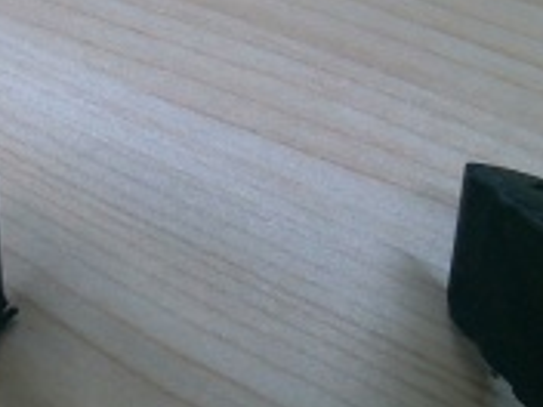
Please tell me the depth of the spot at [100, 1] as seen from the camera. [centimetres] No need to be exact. I'd estimate 13 cm.
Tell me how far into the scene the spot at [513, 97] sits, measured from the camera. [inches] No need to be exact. The spot at [513, 97] sits about 5 in away.
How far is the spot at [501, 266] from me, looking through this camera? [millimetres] The spot at [501, 266] sits about 83 mm away.
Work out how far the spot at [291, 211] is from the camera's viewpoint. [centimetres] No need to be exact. Depth: 11 cm.
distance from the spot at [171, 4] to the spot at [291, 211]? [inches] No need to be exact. It's about 2 in.
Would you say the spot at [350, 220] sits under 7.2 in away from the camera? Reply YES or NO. YES
